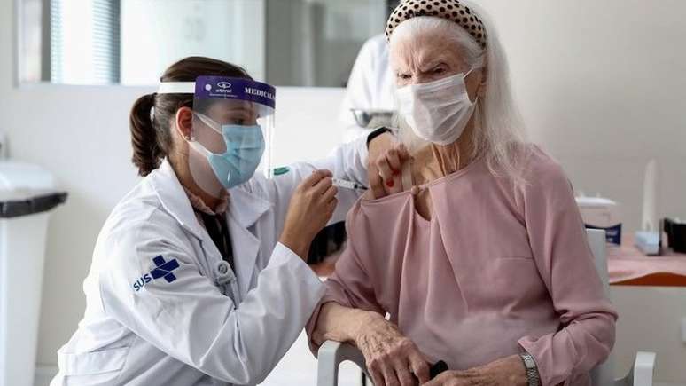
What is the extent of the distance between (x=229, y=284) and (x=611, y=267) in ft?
3.32

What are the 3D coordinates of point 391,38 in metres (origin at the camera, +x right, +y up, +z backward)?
(0.10, 0.33, -1.75)

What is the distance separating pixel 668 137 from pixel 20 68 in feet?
8.53

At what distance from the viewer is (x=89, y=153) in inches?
135

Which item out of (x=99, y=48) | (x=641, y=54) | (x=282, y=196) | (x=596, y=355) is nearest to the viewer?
(x=596, y=355)

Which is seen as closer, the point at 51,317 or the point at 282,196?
the point at 282,196

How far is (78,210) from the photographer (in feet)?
11.4

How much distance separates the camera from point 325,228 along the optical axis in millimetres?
2334

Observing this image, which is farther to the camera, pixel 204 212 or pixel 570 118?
pixel 570 118

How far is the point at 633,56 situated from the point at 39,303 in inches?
96.1

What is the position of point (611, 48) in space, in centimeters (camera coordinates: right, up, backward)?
(97, 52, -297)

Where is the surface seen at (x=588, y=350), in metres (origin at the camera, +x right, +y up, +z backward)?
(0.48, -0.30, -1.61)

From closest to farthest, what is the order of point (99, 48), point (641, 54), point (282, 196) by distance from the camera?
point (282, 196) → point (641, 54) → point (99, 48)

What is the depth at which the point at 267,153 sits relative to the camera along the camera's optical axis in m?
1.96

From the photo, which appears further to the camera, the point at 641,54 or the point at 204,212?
the point at 641,54

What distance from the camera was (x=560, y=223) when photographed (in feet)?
5.36

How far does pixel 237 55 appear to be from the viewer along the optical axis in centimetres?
339

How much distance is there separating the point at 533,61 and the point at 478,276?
1.51 m

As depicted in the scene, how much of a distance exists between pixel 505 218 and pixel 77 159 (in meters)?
2.26

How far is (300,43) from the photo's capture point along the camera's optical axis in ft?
11.0

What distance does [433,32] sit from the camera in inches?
66.4

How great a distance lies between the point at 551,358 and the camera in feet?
5.23

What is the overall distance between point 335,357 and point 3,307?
194 centimetres
